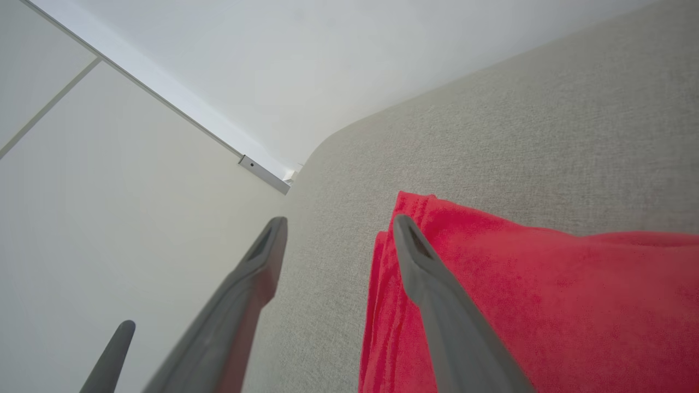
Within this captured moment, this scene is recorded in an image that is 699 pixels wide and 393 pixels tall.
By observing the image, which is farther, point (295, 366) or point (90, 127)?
point (90, 127)

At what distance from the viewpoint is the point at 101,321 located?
2.340 feet

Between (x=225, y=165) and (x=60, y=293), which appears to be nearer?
(x=60, y=293)

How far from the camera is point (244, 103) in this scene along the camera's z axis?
80.5cm

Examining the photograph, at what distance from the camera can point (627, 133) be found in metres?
0.145

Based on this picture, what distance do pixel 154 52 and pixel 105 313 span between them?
0.764 meters

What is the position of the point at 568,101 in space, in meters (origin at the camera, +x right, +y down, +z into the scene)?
(0.162, -0.086, 0.190)

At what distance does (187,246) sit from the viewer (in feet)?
2.877

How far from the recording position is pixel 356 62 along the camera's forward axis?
531 millimetres

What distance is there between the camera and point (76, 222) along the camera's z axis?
709 mm

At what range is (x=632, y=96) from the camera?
0.155m

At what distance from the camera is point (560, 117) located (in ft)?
0.613

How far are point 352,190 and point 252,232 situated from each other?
790mm

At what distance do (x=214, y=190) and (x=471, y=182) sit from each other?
3.273ft

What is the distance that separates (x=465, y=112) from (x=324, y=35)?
1.218ft

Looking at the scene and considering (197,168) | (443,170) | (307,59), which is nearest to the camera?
(443,170)

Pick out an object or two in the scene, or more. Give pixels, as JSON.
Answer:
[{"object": "folded red garment", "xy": [519, 295]}]

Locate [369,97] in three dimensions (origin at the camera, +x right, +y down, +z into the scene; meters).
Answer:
(0.047, -0.269, 0.591)
